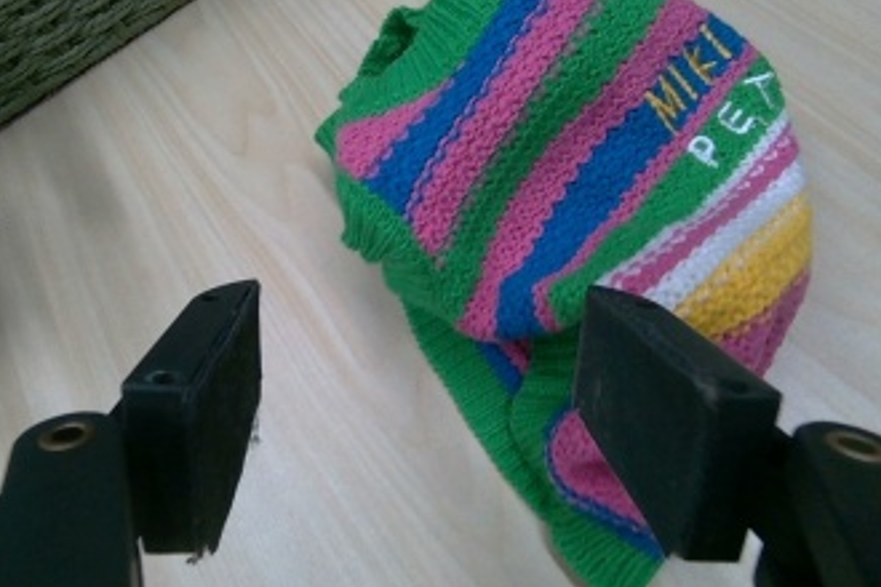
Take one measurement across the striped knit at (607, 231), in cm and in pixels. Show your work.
Actual size ≈ 12.6 cm
Opposite edges: (428, 355), (784, 110)
Size in pixels = √((784 − 428)² + (355 − 110)²) = 432 px
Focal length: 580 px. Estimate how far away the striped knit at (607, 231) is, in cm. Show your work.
Distance = focal length × actual size ÷ size in pixels = 580 × 12.6 ÷ 432 = 16.9 cm
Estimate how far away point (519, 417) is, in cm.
17.7
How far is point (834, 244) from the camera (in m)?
0.181
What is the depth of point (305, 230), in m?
0.232
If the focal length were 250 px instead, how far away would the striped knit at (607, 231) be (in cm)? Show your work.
Distance = focal length × actual size ÷ size in pixels = 250 × 12.6 ÷ 432 = 7.3 cm
